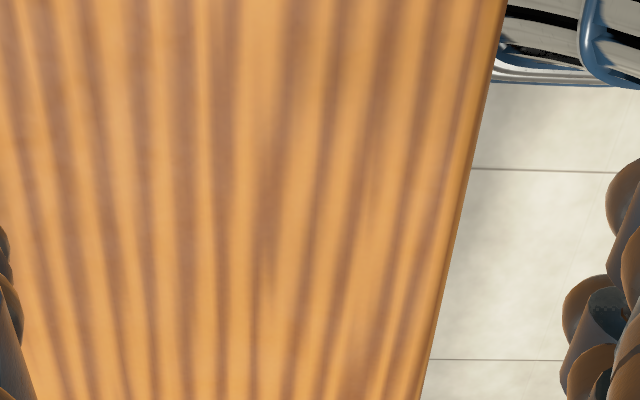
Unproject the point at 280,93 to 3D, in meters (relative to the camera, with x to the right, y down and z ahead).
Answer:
(-0.020, -0.053, 0.266)

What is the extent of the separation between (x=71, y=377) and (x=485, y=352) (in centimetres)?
131.4

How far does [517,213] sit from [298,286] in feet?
3.380

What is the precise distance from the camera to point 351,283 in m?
0.330

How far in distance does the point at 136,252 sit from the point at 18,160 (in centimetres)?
8.0

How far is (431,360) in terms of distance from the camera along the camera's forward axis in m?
1.486

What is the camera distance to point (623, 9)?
19.95 inches

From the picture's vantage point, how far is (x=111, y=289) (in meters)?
0.326

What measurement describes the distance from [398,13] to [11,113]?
0.647 feet

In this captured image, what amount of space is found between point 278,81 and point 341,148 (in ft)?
0.160

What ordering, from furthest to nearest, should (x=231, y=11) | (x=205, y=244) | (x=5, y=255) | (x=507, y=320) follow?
(x=507, y=320), (x=205, y=244), (x=231, y=11), (x=5, y=255)

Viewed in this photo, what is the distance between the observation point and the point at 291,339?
0.353 metres

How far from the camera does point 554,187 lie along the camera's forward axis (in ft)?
3.970

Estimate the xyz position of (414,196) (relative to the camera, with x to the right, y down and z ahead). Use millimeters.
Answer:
(53, -2, 299)

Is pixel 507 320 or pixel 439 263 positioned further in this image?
pixel 507 320

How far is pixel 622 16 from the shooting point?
50.9 cm

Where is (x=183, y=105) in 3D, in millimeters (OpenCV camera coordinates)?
(-69, -48, 267)

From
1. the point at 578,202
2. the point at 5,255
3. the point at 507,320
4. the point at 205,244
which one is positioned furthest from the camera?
the point at 507,320

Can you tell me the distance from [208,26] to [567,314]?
0.652 feet

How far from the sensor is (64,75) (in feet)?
0.845

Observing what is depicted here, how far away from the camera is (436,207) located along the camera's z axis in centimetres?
30.3

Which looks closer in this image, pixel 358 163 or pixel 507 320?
pixel 358 163

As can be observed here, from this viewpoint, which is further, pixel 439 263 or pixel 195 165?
pixel 439 263
